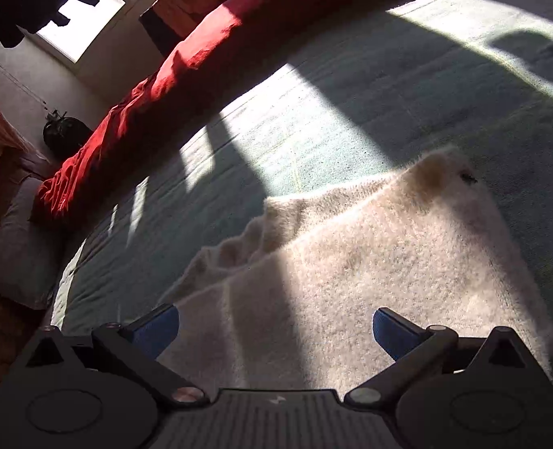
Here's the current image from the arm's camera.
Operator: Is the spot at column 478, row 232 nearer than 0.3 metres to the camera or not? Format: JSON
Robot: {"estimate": true}
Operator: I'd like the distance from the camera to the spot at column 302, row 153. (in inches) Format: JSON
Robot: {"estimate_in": 15.0}
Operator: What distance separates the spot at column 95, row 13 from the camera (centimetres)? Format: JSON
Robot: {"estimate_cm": 163.3}
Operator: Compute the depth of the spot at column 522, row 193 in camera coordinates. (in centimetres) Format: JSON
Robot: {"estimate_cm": 18.9}
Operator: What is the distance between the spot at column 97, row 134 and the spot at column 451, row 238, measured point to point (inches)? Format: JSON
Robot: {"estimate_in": 54.1}
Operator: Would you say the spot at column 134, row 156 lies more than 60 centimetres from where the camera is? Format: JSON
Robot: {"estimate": true}
